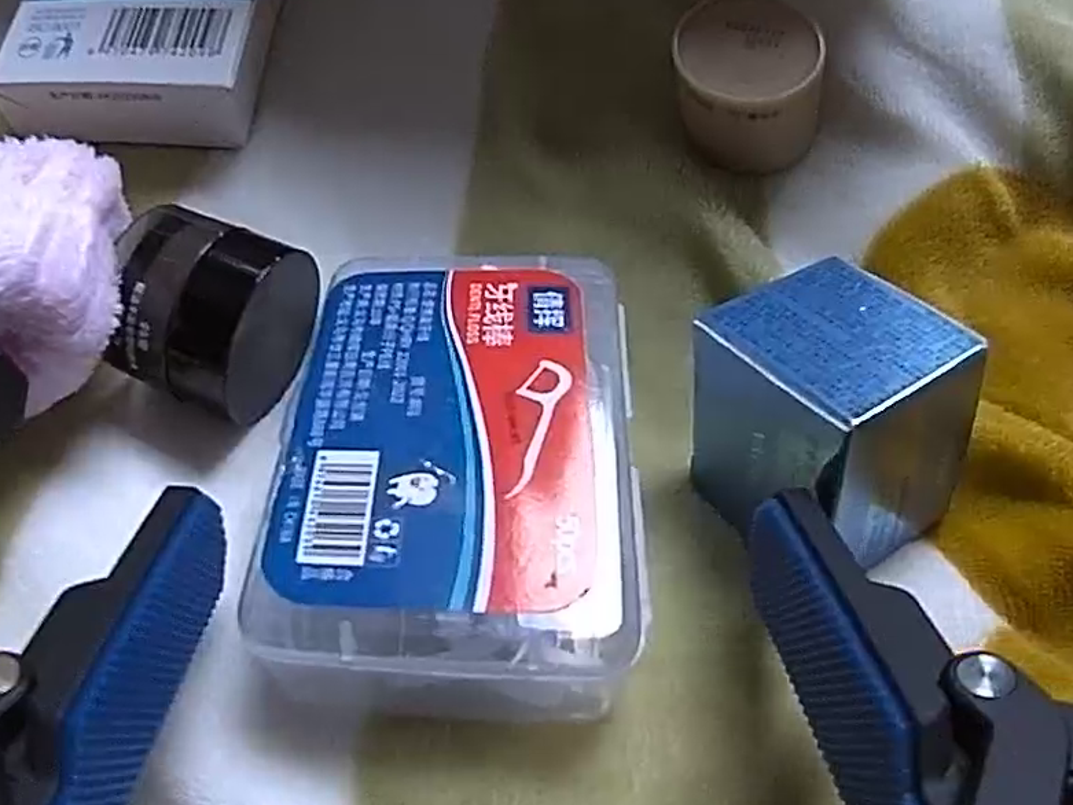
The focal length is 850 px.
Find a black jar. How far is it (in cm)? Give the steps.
Pixel: (213, 331)
Edge pixels: (172, 398), (244, 227)
Span in the image = √((244 - 172)² + (398 - 227)²) = 186 px
Physical span ≈ 3.2 cm
Depth = focal length · physical span / span in the image = 850 · 3.2 / 186 = 14.6 cm
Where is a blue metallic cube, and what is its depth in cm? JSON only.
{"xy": [831, 414], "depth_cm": 10.5}
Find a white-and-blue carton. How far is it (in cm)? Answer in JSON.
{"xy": [151, 8], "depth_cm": 18.2}
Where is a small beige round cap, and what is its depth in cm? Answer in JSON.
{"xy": [749, 84], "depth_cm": 16.0}
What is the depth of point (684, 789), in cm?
9.7
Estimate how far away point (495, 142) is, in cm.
18.5
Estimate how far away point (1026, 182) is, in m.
0.161
